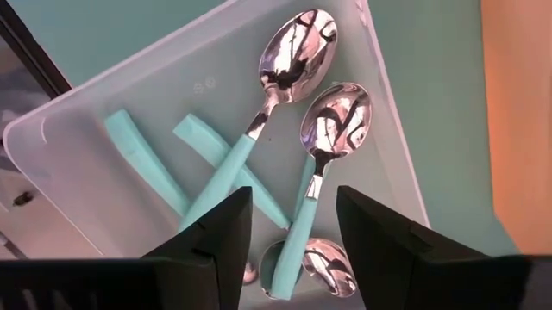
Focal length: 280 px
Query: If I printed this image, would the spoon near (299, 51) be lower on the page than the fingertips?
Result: no
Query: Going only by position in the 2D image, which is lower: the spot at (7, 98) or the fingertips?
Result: the fingertips
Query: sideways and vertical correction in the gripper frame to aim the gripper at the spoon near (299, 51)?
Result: 4 mm right, 55 mm up
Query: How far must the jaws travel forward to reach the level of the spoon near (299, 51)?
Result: 71 mm
